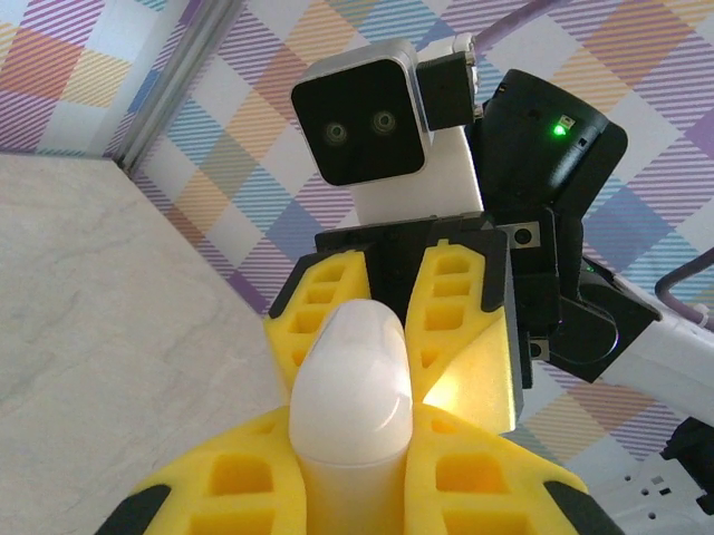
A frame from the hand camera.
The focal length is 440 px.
**Question:** How far do you reckon the surface at (x=567, y=337) is from the surface at (x=65, y=455)? Answer in meters. Just the number.
**Answer:** 0.409

**Question:** Find the distance between the surface at (x=65, y=455) and the camera. Answer in meters. Just the number.
**Answer:** 0.375

**Question:** Of the two, the surface at (x=18, y=253) and the surface at (x=567, y=337), which is closest to the camera?
**Answer:** surface at (x=567, y=337)

**Question:** Assess if the surface at (x=600, y=483) is at a larger distance from the camera than the surface at (x=524, y=210).
**Answer:** yes

**Question:** Is it the case that the surface at (x=375, y=395) is closer to the camera than the surface at (x=235, y=129)?
**Answer:** yes

**Question:** What's the straight distance from the surface at (x=18, y=253) over to the surface at (x=235, y=129)? Answer in meters. Just the number.
**Answer:** 0.391

